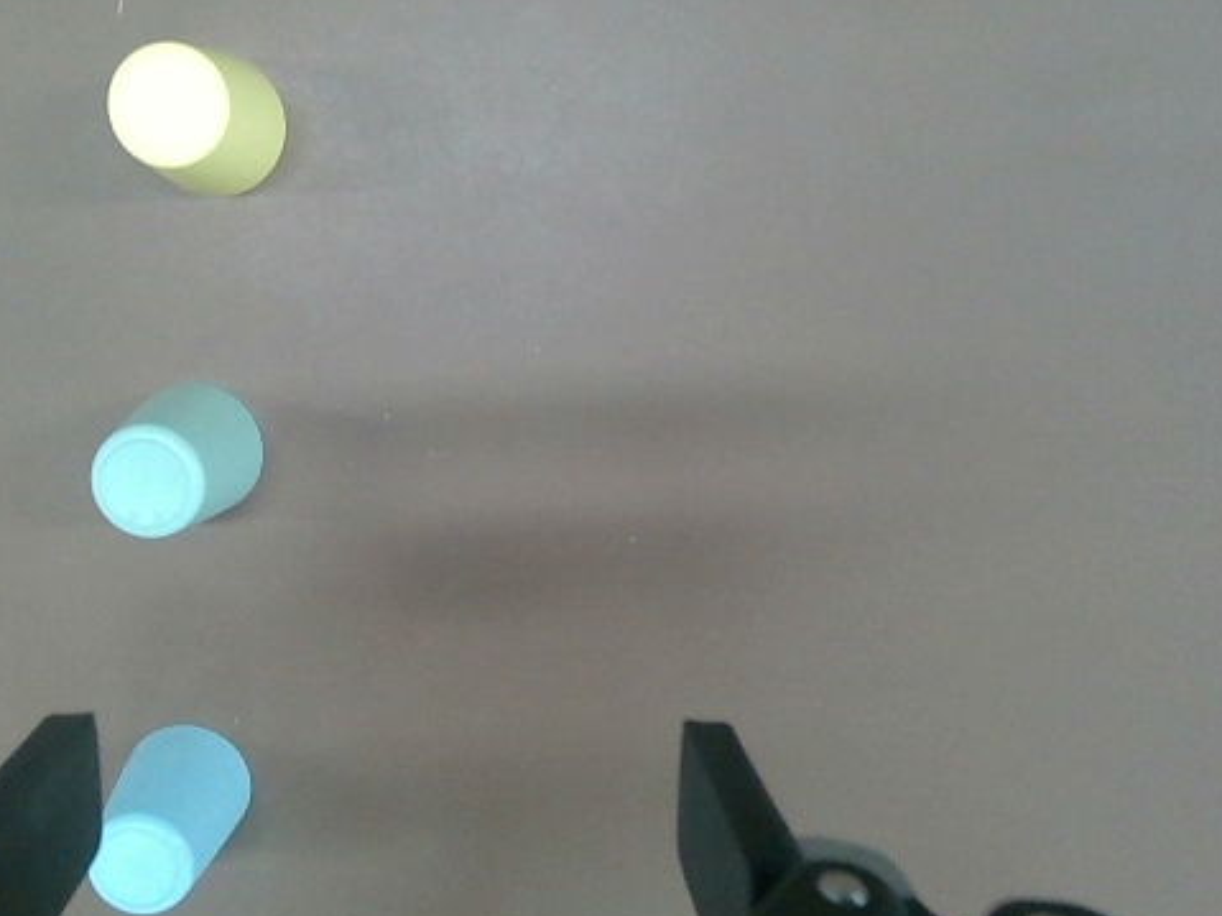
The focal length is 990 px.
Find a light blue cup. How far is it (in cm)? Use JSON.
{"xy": [184, 458], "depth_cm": 46.9}
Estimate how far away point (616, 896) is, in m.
0.59
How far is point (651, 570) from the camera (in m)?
0.56
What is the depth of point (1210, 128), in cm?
51.8
